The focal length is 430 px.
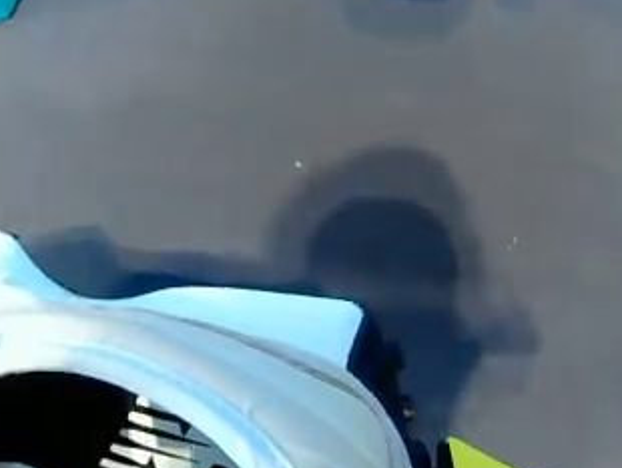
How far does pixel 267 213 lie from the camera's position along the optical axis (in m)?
0.203

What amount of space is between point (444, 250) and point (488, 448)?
103 mm

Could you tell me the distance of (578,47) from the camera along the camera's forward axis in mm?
186

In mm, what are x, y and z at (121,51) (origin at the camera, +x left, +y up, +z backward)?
(123, 112, -228)

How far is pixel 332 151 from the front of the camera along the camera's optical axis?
7.91 inches

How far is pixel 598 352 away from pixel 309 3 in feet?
0.794

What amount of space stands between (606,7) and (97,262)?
0.330 m

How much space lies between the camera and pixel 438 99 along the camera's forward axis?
19.5 cm

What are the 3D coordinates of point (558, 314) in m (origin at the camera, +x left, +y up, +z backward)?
(-0.119, -0.038, -0.177)

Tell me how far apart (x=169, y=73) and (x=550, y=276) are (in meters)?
0.229

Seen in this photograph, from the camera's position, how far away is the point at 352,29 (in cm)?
20.5

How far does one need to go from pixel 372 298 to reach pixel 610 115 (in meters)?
0.162

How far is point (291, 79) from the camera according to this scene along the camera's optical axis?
0.208m

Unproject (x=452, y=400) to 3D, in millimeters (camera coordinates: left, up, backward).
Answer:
(-65, -79, -182)

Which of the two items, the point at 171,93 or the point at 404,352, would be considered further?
the point at 171,93

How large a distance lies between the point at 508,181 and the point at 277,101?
4.74 inches

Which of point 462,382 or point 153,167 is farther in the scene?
point 153,167

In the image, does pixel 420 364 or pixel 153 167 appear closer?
pixel 420 364

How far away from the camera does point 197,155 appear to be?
0.212 metres

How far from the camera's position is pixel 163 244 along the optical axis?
21.1 cm

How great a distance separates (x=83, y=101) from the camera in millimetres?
229
